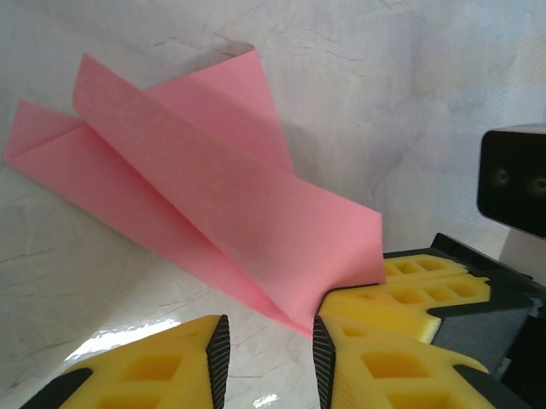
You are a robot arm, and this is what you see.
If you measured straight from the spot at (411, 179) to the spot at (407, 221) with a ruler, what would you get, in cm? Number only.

2.9

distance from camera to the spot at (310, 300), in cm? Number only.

12.6

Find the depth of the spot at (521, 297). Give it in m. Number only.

0.119

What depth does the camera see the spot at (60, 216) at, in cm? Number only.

8.3

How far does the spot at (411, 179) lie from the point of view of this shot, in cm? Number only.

22.1

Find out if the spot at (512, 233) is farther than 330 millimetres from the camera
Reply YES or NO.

NO

